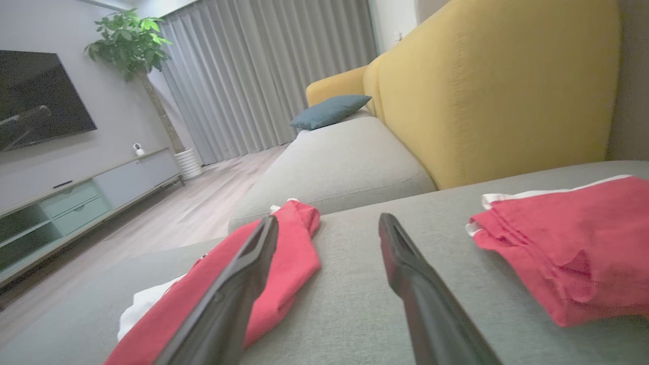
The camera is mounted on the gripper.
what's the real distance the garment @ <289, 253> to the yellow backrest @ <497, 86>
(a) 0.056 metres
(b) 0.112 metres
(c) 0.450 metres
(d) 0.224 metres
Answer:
c
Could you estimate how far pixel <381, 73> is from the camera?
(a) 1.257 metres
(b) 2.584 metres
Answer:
a
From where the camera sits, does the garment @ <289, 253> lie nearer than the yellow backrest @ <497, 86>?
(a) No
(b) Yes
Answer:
b
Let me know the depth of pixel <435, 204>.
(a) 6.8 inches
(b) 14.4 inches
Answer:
b
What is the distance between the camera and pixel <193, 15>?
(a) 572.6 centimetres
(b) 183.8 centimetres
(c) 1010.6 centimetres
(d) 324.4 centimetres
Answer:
d
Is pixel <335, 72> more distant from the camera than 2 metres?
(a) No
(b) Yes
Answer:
b
